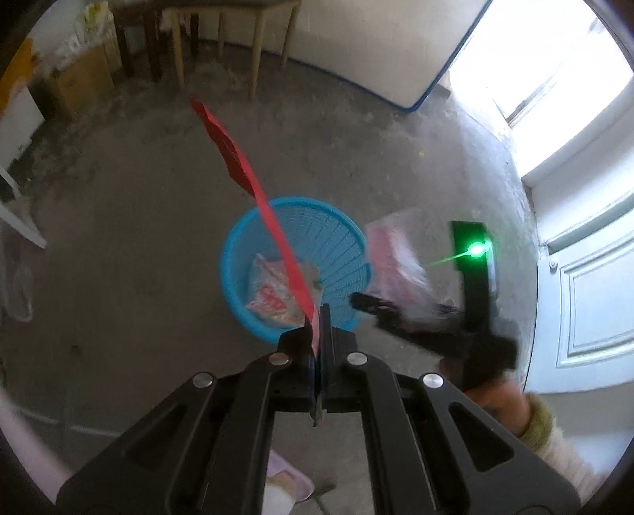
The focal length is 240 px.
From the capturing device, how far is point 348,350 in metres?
0.09

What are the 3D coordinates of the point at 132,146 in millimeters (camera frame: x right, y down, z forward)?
(-636, -362, 592)

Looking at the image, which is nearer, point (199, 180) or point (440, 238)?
point (199, 180)

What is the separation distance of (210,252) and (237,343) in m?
0.23

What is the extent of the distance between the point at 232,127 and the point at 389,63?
738 mm

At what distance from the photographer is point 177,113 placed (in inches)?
26.67

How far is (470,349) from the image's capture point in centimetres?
14.1

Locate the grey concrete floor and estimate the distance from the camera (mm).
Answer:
(119, 258), 485 mm

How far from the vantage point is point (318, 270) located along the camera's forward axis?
558 millimetres

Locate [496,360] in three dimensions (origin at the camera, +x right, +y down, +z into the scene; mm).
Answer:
(125, 77, 125)

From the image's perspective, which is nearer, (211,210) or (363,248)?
(363,248)

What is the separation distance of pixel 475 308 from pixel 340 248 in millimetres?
342

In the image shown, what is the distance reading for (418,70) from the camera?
2.563ft

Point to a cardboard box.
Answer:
(85, 79)

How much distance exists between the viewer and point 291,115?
2.572 feet

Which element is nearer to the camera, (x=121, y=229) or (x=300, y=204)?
(x=300, y=204)

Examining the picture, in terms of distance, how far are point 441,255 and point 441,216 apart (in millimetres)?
155

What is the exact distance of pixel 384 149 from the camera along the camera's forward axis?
0.84 meters

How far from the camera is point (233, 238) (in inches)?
14.55
